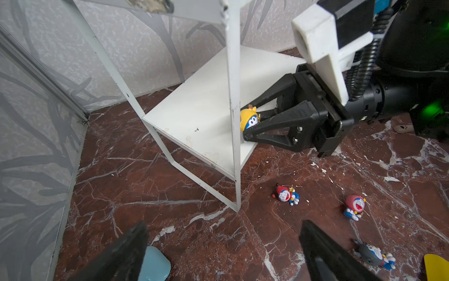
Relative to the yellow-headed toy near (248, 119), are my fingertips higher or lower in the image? lower
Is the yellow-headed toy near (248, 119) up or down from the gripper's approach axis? up
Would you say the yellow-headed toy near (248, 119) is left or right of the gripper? right
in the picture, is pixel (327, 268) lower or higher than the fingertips lower
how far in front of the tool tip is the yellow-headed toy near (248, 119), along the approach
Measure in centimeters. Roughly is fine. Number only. 12
